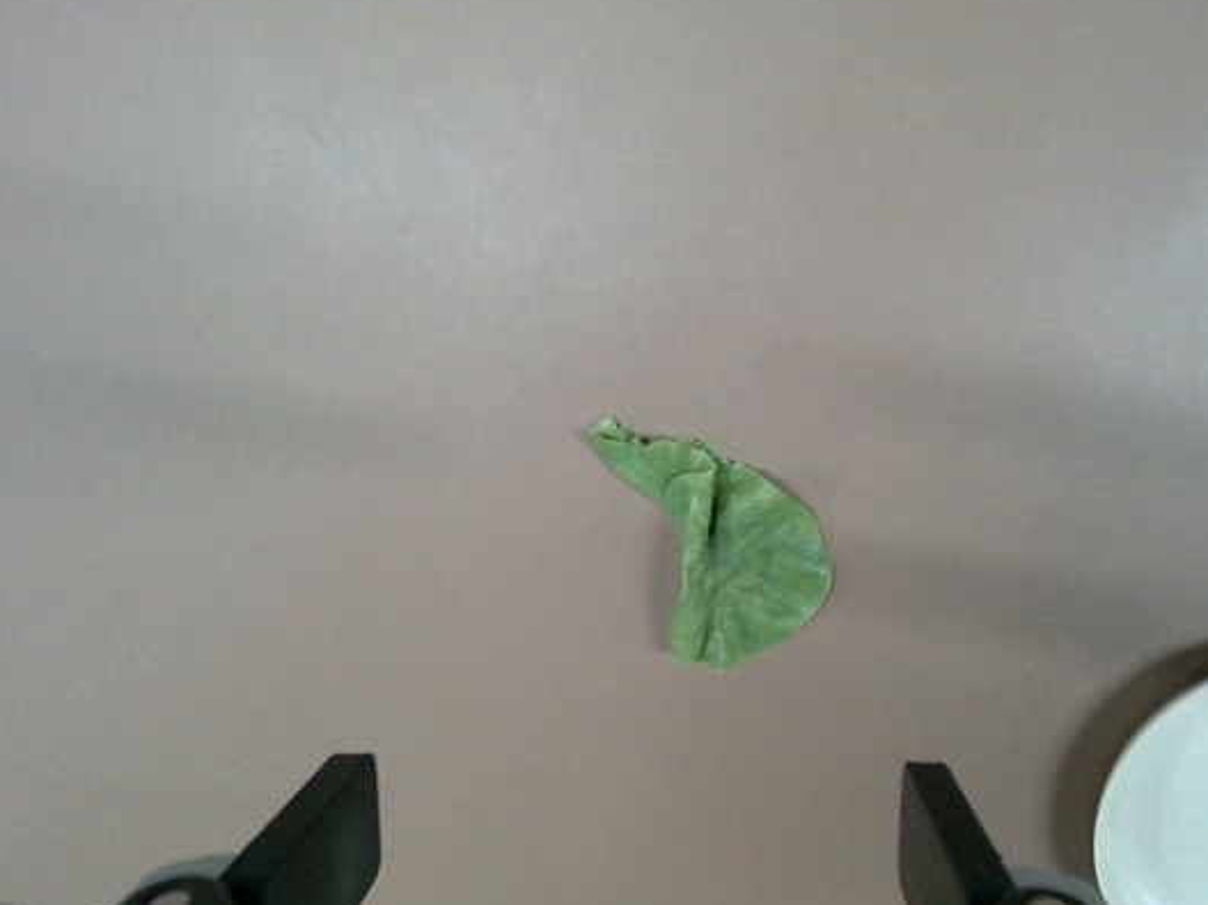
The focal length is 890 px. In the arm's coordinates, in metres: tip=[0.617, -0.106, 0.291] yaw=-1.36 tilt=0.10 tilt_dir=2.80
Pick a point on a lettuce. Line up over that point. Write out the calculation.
Lettuce: at (734, 553)
Going straight down, the gripper lands at: (707, 495)
Gap right in the image ~ 0.013 m
Gap up in the image ~ -0.032 m
Image right, in the arm's axes = (cos(yaw), sin(yaw)) = (cos(-1.36), sin(-1.36)) = (0.209, -0.978)
Image up, in the arm's axes = (-sin(yaw), cos(yaw)) = (0.978, 0.209)
Move = gap right * image right + gap up * image up = 0.013 * (0.209, -0.978) + (-0.032) * (0.978, 0.209) = (-0.029, -0.019) m
New position = tip + move = (0.617, -0.106) + (-0.029, -0.019) = (0.588, -0.125) m
Length of the move = sqrt((-0.029)**2 + (-0.019)**2) = 0.035 m
Lined up already (within 0.02 m)? 0.035 >= 0.02, so no
